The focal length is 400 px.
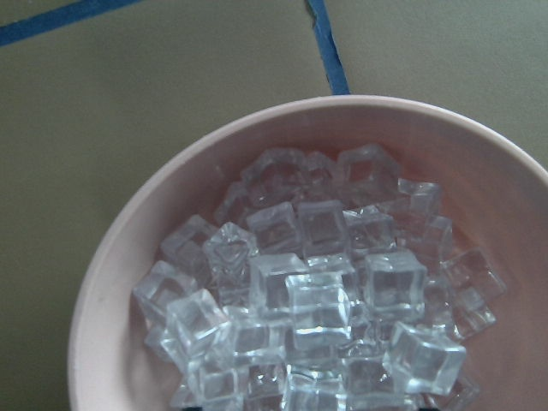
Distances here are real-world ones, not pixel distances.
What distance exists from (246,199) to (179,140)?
0.071 m

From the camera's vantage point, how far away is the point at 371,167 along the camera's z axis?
7.28 inches

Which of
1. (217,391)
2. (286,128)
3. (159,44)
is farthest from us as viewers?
(159,44)

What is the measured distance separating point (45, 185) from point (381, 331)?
20.1 cm

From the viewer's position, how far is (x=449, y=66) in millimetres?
231

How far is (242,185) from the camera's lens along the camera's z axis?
0.188 metres

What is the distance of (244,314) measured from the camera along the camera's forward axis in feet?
0.569

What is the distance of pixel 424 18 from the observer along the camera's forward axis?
0.228 metres

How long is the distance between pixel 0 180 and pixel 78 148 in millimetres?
50

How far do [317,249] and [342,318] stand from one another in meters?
0.036

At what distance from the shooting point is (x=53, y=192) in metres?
0.232

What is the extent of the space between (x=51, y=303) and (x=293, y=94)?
191mm

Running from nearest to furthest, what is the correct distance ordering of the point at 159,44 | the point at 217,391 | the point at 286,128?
the point at 286,128 < the point at 217,391 < the point at 159,44

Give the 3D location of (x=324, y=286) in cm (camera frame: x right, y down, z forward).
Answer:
(2.1, 3.4, 16.4)

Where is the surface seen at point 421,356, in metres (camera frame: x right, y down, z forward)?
(0.061, 0.063, 0.164)

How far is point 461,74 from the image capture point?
0.232 m

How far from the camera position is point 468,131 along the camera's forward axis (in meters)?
0.137

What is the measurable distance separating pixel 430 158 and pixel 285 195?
66 millimetres

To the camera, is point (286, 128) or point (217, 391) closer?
point (286, 128)

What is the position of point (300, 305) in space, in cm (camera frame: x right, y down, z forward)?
(1.1, 4.1, 16.1)

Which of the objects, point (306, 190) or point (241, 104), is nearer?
point (306, 190)

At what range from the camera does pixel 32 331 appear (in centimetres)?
23.9

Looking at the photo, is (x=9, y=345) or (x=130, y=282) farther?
(x=9, y=345)
